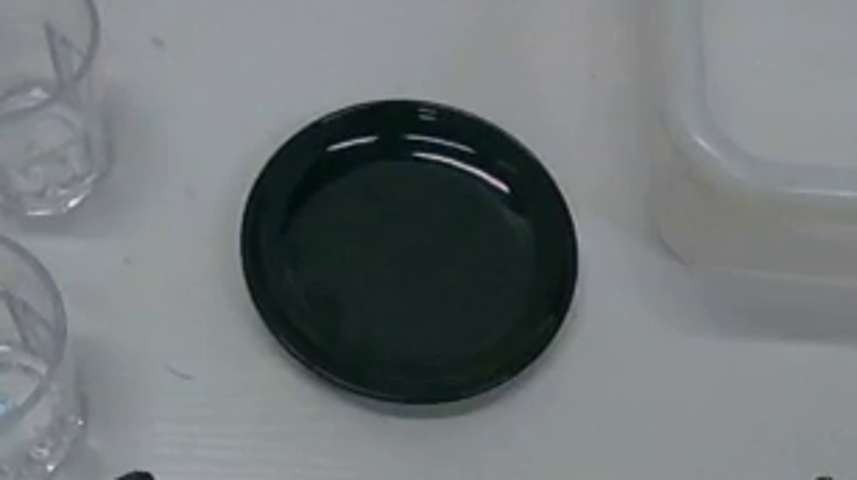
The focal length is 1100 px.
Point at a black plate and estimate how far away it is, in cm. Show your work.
Pixel: (403, 230)
Edges: (244, 252), (576, 252)
Size in the image = 576 - 244 = 332 px
True size ≈ 14.6 cm
Distance from the camera = focal length · true size / size in the image = 1100 · 14.6 / 332 = 48.4 cm
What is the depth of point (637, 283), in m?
0.52
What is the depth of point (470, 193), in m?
0.50
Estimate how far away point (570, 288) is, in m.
0.49
